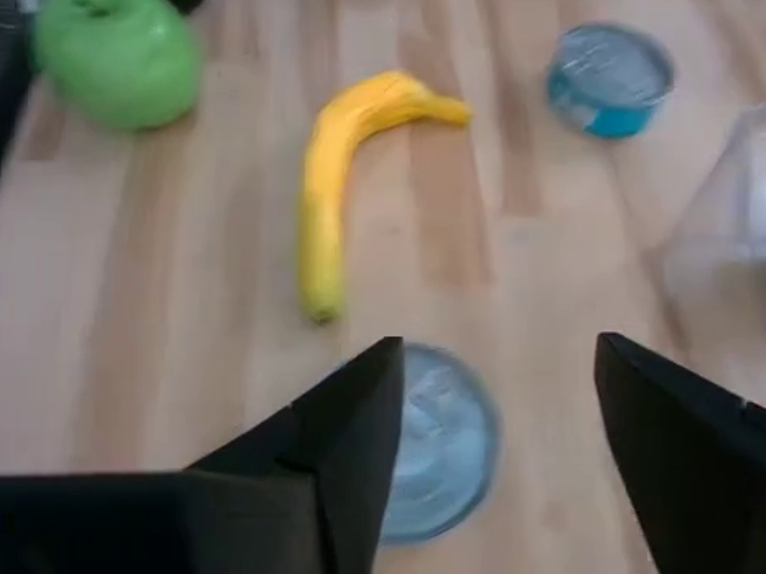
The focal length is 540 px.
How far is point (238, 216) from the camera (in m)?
0.308
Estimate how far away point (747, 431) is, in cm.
6.6
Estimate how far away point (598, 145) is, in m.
0.380
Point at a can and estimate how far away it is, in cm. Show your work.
Pixel: (611, 73)
Edge pixels: (553, 62), (662, 99)
Size in pixels = √((662 - 553)² + (99 - 62)²) = 115 px
True size ≈ 7.9 cm
Distance = focal length · true size / size in pixels = 540 · 7.9 / 115 = 37.1 cm
